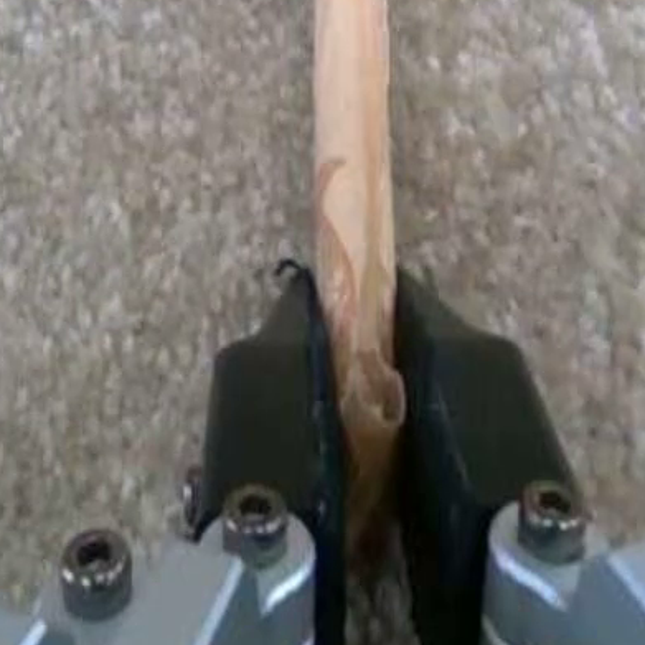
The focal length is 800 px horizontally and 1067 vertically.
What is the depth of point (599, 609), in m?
0.074
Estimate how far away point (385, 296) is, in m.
0.117
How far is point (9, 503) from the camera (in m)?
0.115
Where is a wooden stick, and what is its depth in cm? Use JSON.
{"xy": [355, 249], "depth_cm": 11.9}
